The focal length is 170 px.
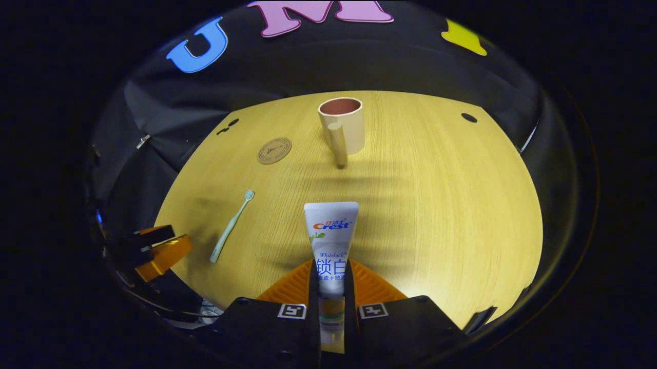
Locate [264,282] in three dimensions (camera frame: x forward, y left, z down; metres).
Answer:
(0.206, 0.102, 0.167)

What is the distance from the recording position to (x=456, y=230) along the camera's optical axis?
189 mm

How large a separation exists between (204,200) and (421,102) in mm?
689

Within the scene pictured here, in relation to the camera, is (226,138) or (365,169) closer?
(365,169)

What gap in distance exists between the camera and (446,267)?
164mm

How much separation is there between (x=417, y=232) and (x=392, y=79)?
1.671 ft

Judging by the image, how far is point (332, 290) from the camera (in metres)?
0.107

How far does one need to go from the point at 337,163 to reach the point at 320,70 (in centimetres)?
40.4

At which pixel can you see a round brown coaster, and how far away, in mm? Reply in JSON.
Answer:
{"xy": [274, 150], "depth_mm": 370}

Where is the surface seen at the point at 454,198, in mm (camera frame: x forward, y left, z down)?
(217, -208, 17)

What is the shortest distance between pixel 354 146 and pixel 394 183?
108mm

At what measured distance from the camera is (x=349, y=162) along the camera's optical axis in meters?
0.302

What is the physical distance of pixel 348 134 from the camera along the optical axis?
0.880ft

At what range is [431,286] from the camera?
156 millimetres

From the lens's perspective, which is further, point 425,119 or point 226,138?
point 226,138

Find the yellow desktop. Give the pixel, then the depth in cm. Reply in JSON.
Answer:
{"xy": [436, 204], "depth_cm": 22.1}

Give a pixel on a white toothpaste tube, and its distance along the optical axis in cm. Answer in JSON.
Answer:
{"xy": [331, 236], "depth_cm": 12.5}

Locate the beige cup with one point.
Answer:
[346, 123]

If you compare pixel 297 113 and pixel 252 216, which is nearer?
pixel 252 216

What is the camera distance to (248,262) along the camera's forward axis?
0.230 meters

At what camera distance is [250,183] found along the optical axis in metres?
0.329
